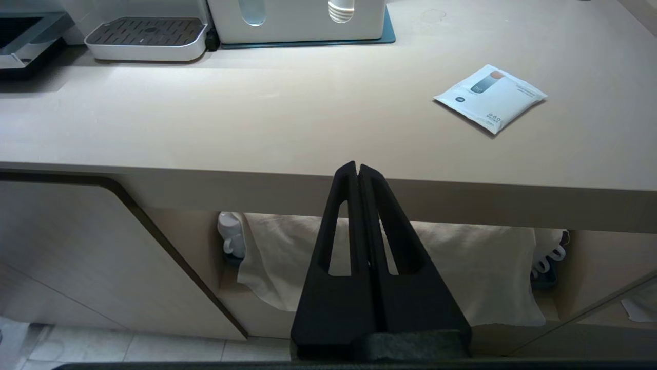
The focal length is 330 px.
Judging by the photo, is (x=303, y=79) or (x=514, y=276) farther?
(x=514, y=276)

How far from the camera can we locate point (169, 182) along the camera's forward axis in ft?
1.403

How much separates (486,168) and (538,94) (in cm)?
16.4

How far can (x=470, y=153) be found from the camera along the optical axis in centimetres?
40.3

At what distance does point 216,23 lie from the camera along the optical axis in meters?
0.541

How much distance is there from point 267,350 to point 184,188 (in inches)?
33.63

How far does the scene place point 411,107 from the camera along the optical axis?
0.457 meters

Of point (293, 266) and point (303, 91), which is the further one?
point (293, 266)

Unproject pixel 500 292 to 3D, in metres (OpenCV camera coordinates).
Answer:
(0.381, 0.225, 0.732)

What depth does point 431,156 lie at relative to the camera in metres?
0.402

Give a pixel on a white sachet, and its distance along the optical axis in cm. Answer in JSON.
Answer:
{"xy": [490, 96], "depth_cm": 45.8}

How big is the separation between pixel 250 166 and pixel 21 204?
37.9 centimetres

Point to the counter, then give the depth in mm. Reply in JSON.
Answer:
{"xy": [256, 128], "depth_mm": 441}

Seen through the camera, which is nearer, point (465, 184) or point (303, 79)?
point (465, 184)

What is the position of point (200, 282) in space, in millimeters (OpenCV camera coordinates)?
(-278, 201, 720)

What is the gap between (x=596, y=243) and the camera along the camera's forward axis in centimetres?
64.7

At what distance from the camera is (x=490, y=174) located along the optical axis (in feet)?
1.258

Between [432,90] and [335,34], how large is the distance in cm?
19.5

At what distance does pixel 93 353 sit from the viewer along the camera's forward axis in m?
1.120
